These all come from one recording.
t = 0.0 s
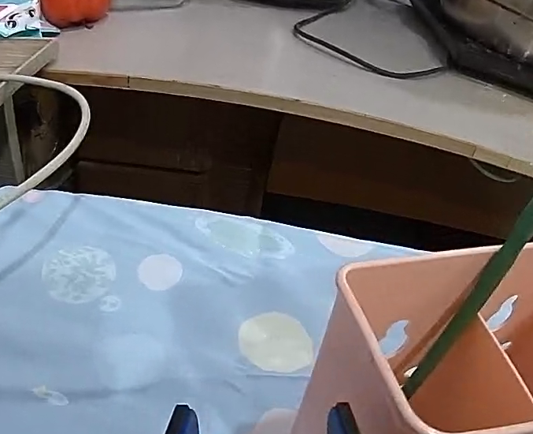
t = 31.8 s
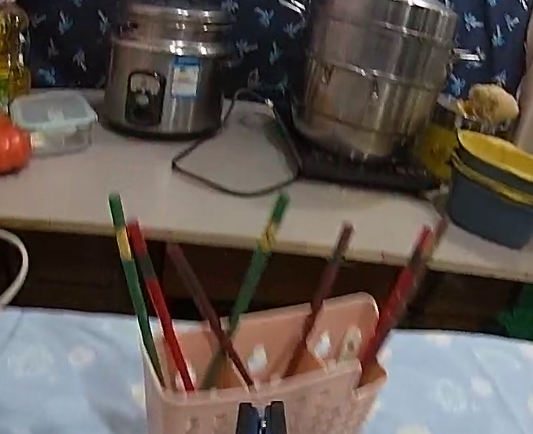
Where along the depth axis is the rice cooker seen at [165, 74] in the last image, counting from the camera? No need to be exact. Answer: The z-distance from the camera to the rice cooker seen at [165, 74] in the last image is 0.84 m.
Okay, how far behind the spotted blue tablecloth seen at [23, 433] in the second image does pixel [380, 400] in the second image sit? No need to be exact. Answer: The extra depth of pixel [380, 400] in the second image over the spotted blue tablecloth seen at [23, 433] in the second image is 0.11 m.
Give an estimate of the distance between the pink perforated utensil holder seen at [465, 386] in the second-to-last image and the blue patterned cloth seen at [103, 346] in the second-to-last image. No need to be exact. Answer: The straight-line distance between the pink perforated utensil holder seen at [465, 386] in the second-to-last image and the blue patterned cloth seen at [103, 346] in the second-to-last image is 0.20 m.
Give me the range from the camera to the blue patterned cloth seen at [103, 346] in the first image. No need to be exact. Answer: Seen from the camera, the blue patterned cloth seen at [103, 346] in the first image lies at a depth of 0.27 m.
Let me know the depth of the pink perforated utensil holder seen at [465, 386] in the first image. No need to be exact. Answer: The depth of the pink perforated utensil holder seen at [465, 386] in the first image is 0.17 m.
